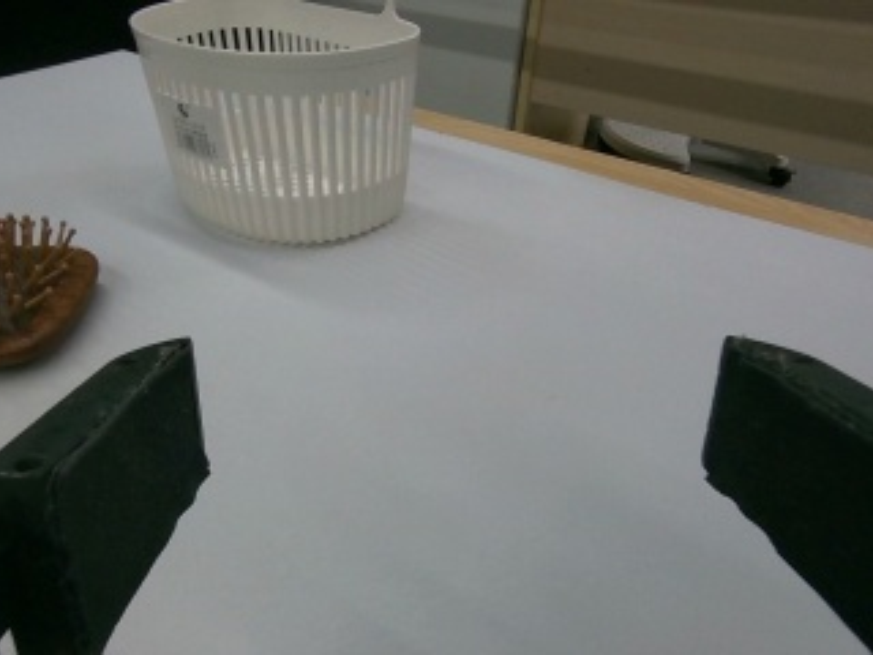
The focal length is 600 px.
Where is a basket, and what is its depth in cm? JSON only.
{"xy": [282, 75], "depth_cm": 26.2}
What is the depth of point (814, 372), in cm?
8.2
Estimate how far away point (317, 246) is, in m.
0.326
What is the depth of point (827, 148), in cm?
119.6
